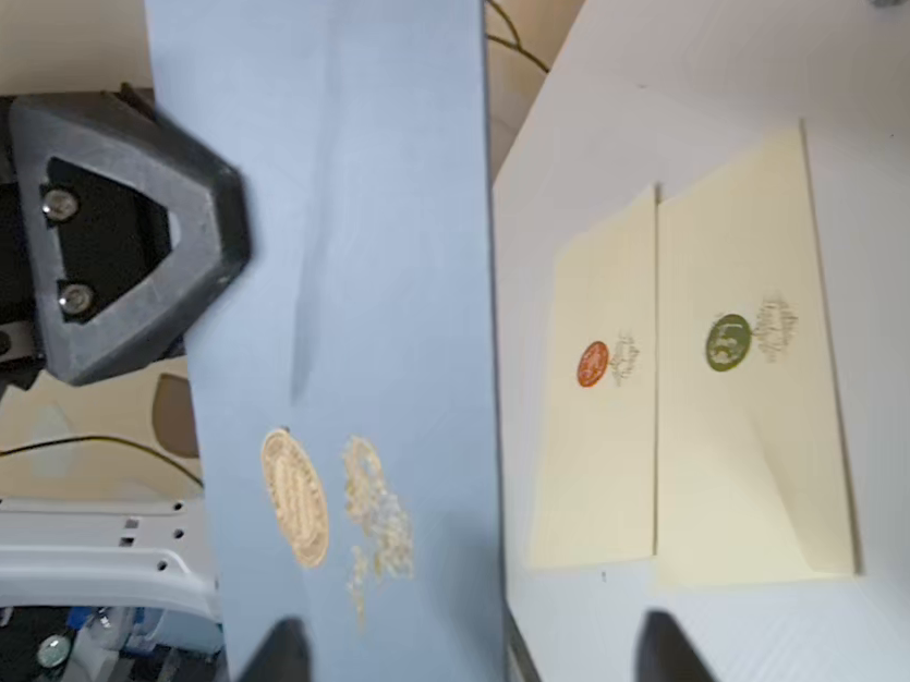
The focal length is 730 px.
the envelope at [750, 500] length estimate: 213 mm
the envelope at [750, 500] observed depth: 335 mm
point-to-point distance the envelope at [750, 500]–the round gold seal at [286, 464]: 254 mm
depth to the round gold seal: 157 mm
